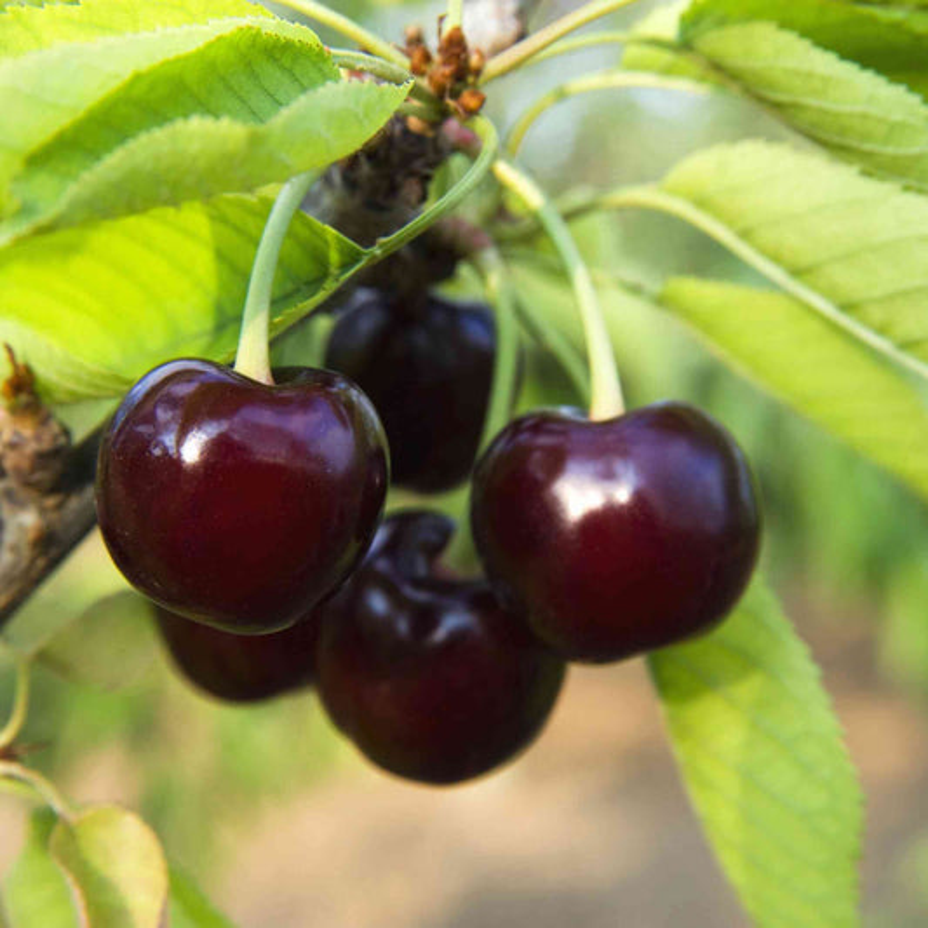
the dark red cherry seen at (615, 528) width, estimated: 2.5 cm
width of the cherry stem seen at (580, 289): 0.2 cm
less depth (the green stem seen at (500, 382) vs the dark red cherry seen at (615, 528)): the dark red cherry
the dark red cherry seen at (615, 528)–the cherry stem seen at (580, 289) distance: 2.6 cm
sensor-to-cherry stem seen at (580, 289) distance: 16.0 cm
the sunlit leaf seen at (765, 768) depth from viewpoint: 17.4 cm
